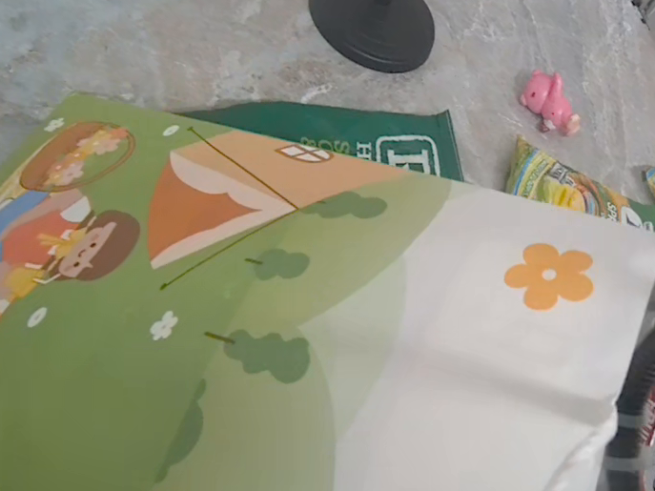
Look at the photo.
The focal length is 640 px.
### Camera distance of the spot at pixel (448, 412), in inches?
5.4 inches

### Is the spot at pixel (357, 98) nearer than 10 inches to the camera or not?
No

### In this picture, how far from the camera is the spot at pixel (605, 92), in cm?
65.2 centimetres

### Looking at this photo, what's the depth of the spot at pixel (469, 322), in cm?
14.3 centimetres

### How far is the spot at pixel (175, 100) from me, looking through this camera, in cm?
49.6 centimetres

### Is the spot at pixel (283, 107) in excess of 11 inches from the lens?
Yes

